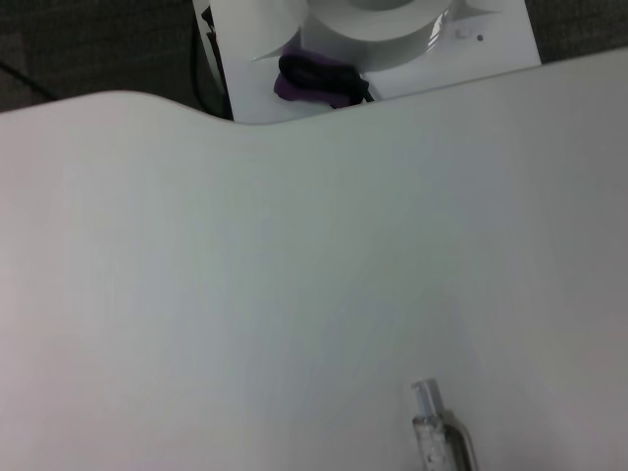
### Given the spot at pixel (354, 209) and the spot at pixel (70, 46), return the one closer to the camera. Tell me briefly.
The spot at pixel (354, 209) sits closer.

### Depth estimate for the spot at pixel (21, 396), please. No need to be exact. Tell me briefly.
21 centimetres or so.

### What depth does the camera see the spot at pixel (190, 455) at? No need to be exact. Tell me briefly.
21 centimetres.

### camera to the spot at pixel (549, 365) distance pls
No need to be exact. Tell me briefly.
Somewhere near 21 centimetres.

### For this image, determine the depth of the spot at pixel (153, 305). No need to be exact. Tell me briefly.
It's about 21 centimetres away.

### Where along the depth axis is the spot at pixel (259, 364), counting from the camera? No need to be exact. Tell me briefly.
It's about 21 centimetres away.

